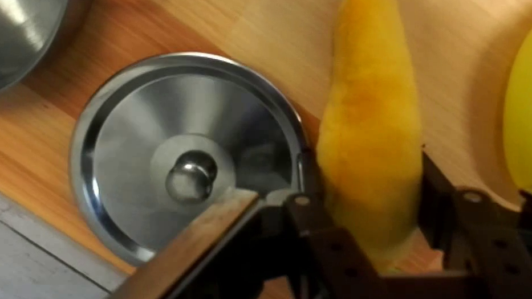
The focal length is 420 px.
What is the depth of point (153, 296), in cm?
8.1
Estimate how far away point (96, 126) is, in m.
0.171
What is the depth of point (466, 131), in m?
0.168
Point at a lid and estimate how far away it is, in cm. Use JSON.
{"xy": [188, 132], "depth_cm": 17.2}
